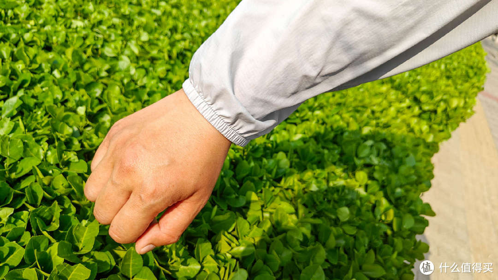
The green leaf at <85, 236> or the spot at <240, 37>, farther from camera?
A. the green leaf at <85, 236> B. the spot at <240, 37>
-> A. the green leaf at <85, 236>
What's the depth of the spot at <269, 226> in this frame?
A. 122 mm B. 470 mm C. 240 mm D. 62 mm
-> B. 470 mm
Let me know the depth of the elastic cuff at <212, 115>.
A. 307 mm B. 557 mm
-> A. 307 mm
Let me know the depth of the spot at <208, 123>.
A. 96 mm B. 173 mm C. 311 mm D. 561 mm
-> C. 311 mm
